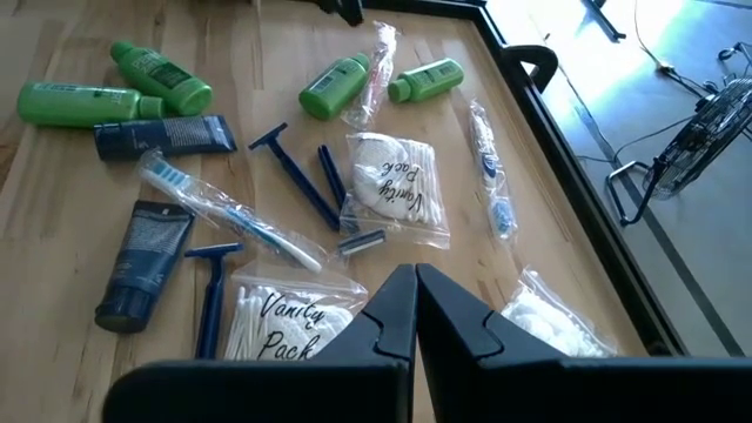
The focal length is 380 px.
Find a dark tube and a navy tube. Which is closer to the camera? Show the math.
Dark tube: at (145, 261), depth ≈ 25.3 cm
Navy tube: at (166, 136), depth ≈ 31.2 cm
Depths: 25.3 < 31.2
Answer: dark tube
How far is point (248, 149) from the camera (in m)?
0.346
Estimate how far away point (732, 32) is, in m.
3.174
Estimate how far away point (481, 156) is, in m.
0.402
